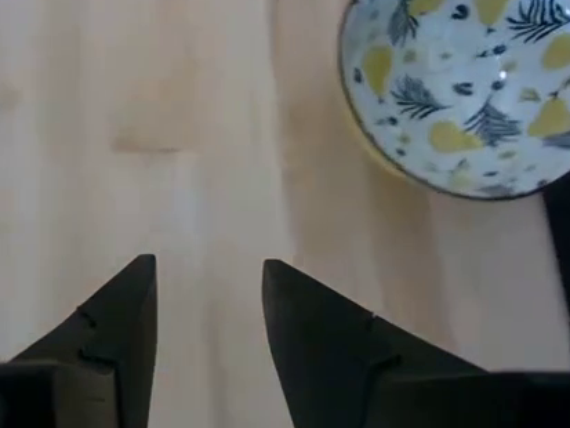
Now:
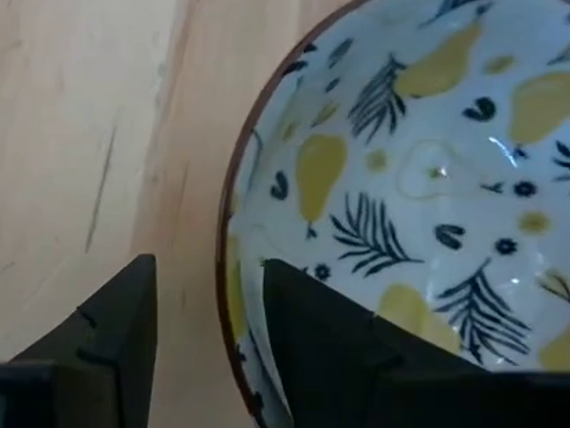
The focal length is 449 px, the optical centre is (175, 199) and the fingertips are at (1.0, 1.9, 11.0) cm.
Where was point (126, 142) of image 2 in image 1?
[260, 85]
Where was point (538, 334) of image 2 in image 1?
[525, 122]
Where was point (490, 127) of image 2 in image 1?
[469, 21]
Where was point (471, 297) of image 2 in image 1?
[485, 118]
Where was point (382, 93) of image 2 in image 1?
[403, 16]
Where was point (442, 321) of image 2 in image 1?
[470, 135]
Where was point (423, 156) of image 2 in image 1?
[435, 47]
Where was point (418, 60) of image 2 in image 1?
out of view
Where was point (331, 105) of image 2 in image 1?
[376, 28]
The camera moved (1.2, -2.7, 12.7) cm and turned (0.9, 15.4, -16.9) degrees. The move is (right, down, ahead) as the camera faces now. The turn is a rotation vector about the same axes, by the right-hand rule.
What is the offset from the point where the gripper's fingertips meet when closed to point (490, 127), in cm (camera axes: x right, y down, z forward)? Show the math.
Same point in image 1: (469, 21)
Lens distortion: small
Without the rotation = (469, 21) rotated by (-0.9, -15.4, 16.9) degrees = (351, 116)
Shift in x = 351 - 490 = -139 px
Pixels from centre = 351 - 175 = 176 px
Depth = (focal length · move right - pixels from centre · move ahead) / shift = (449 · 1.2 - 176 · 12.7) / (-139) = (538.8 - 2235.2) / (-139) = -1696.4 / (-139) = 12.2 cm
Right of the camera = (x - centre x) · depth / focal length = (490 - 175) · 12.2 / 449 = 8.6 cm
Down from the camera = (y - centre y) · depth / focal length = (127 - 199) · 12.2 / 449 = -2.0 cm
Offset = (right, down, depth) - fingertips = (8.6, -2.0, 12.2) - (1.0, 1.9, 11.0) = (7.6, -3.9, 1.2) cm
Would closing now pinch that exact spot? no
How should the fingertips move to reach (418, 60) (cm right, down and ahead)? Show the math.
Same point in image 1: out of view, so can't triangulate
Depth ≈ 11.7 cm
Right of the camera = (x - centre x) · depth / focal length = (418 - 175) · 11.7 / 449 = 6.3 cm
Down from the camera = (y - centre y) · depth / focal length = (60 - 199) · 11.7 / 449 = -3.6 cm
Offset = (right, down, depth) - fingertips = (6.3, -3.6, 11.7) - (1.0, 1.9, 11.0) = (5.3, -5.5, 0.7) cm
Would closing now pinch that exact spot? no
